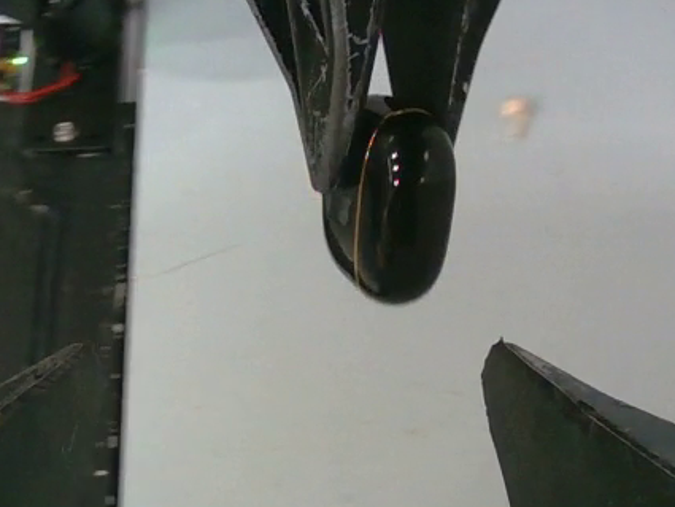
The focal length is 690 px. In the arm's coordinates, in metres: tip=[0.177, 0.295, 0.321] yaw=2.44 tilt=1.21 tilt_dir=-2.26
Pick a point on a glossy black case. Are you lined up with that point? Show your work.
Glossy black case: at (397, 205)
Going straight down, the gripper lands at: (304, 460)
Offset right in the image ≈ 0.025 m
Offset up in the image ≈ 0.038 m
Image right, in the arm's axes = (cos(yaw), sin(yaw)) = (cos(2.44), sin(2.44)) = (-0.764, 0.645)
Image up, in the arm's axes = (-sin(yaw), cos(yaw)) = (-0.645, -0.764)
Move = offset right * image right + offset up * image up = 0.025 * (-0.764, 0.645) + 0.038 * (-0.645, -0.764) = (-0.044, -0.013) m
Target = tip + move = (0.177, 0.295) + (-0.044, -0.013) = (0.133, 0.282) m
Length of the move = sqrt((-0.044)^2 + (-0.013)^2) = 0.046 m
Lined up (within 0.02 m)? 0.046 >= 0.02, so no
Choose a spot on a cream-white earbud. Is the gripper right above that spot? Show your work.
Cream-white earbud: at (516, 110)
Going straight down, the gripper lands at: (304, 460)
Offset right in the image ≈ 0.155 m
Offset up in the image ≈ 0.247 m
Image right, in the arm's axes = (cos(yaw), sin(yaw)) = (cos(2.44), sin(2.44)) = (-0.764, 0.645)
Image up, in the arm's axes = (-sin(yaw), cos(yaw)) = (-0.645, -0.764)
Move = offset right * image right + offset up * image up = 0.155 * (-0.764, 0.645) + 0.247 * (-0.645, -0.764) = (-0.278, -0.089) m
Target = tip + move = (0.177, 0.295) + (-0.278, -0.089) = (-0.101, 0.206) m
Length of the move = sqrt((-0.278)^2 + (-0.089)^2) = 0.292 m
Lined up (within 0.02 m)? 0.292 >= 0.02, so no
